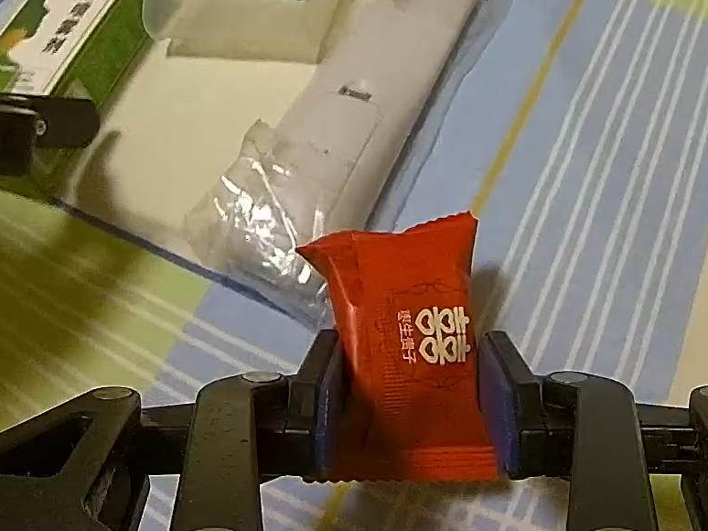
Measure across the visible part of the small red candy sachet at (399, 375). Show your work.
Real span ~ 5.3 cm
Edges: (387, 233), (409, 478)
Span in pixels = sqrt((409 - 387)**2 + (478 - 233)**2) = 246 px
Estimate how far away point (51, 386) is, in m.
0.199
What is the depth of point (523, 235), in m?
0.214
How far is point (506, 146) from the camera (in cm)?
23.3
